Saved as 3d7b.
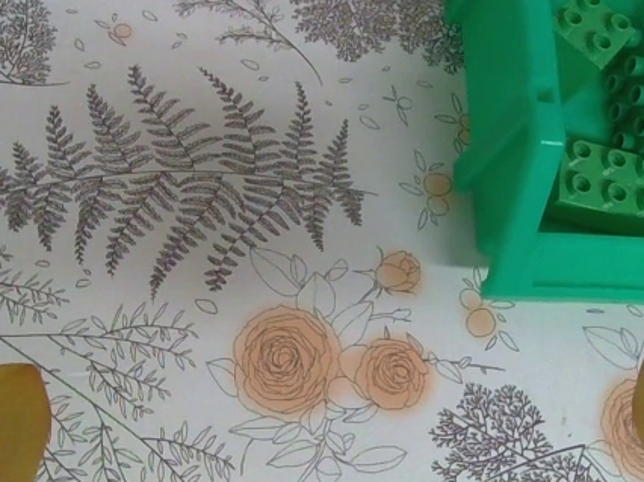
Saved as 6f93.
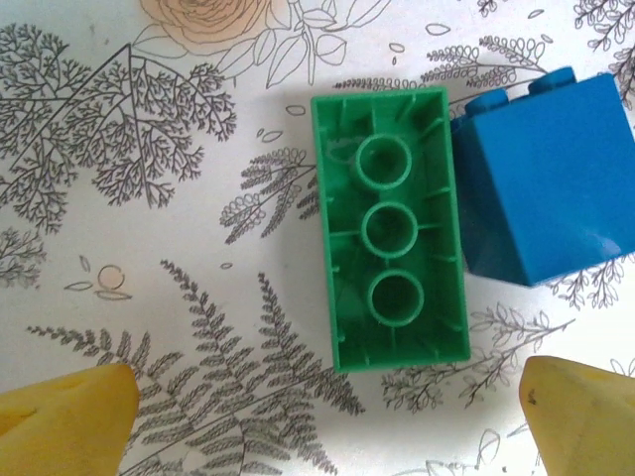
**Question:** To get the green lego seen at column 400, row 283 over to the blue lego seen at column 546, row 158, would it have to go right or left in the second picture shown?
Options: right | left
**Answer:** right

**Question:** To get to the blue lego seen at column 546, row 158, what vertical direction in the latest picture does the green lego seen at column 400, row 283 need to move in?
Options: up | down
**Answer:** up

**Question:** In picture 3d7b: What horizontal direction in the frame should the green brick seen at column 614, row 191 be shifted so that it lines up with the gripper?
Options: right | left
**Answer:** left

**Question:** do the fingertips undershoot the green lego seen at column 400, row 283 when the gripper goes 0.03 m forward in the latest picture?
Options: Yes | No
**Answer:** No

